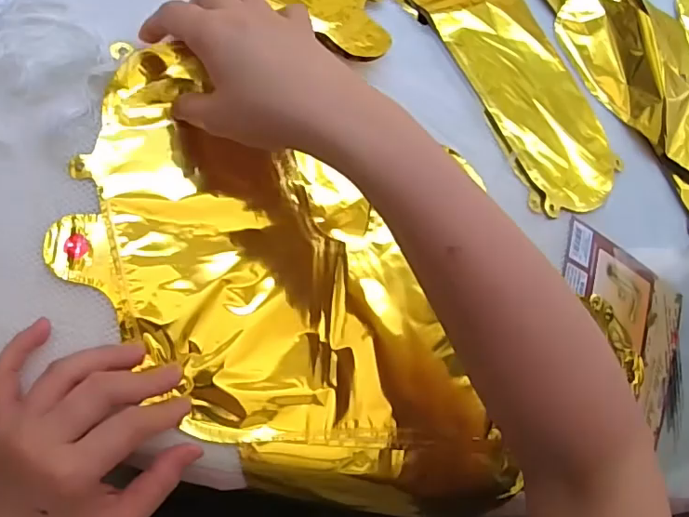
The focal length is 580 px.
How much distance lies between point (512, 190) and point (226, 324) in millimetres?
240

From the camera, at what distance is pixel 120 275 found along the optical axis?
31.0 cm

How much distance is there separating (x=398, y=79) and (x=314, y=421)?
9.69 inches

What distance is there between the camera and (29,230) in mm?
295

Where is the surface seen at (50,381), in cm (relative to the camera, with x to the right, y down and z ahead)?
(-14.8, 6.2, 25.9)

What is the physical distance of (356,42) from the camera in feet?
1.269

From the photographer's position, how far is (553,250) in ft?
1.415

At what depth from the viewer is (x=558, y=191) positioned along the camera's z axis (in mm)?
442

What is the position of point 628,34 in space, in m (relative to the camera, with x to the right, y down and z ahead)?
(0.299, -0.220, 0.494)

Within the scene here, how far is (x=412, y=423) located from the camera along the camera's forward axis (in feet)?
1.174

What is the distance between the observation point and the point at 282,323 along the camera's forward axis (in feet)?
1.134

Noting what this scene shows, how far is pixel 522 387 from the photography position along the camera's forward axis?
0.871 feet

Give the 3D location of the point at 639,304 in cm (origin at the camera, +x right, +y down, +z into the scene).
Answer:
(26.7, 3.3, 46.0)

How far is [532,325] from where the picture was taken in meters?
0.257

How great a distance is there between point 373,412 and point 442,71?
25.5 cm
